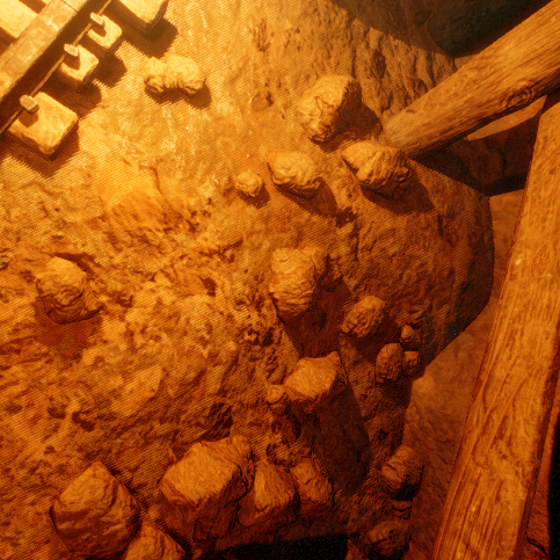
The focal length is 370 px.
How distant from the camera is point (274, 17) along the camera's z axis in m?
2.14

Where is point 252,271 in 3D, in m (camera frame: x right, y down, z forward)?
(-0.14, -0.04, 1.87)

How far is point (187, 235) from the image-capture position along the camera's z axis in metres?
1.76

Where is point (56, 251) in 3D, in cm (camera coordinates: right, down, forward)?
(-90, -12, 147)

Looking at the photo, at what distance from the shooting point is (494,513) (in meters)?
1.11

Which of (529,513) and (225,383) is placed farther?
(225,383)

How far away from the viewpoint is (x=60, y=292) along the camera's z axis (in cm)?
134

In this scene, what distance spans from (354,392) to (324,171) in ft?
4.29

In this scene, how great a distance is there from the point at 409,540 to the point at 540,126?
228 cm

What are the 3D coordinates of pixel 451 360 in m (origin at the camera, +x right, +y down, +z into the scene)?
(1.08, 0.51, 2.36)

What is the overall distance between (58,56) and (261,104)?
99cm

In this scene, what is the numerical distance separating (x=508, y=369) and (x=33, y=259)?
1802 mm

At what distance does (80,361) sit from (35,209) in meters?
0.63

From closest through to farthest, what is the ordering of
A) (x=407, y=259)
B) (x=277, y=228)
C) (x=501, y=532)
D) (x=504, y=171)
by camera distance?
(x=501, y=532) → (x=277, y=228) → (x=407, y=259) → (x=504, y=171)

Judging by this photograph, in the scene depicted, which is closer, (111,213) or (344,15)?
(111,213)

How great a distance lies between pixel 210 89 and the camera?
77.9 inches

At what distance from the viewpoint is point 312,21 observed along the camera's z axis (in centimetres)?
227

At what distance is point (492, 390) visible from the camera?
1314mm

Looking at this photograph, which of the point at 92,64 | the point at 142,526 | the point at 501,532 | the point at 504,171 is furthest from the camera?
the point at 504,171

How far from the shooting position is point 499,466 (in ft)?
3.82

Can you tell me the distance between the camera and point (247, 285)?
1.85 meters

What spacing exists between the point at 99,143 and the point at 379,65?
1945 mm

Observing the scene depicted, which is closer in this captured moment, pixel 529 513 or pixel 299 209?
pixel 529 513
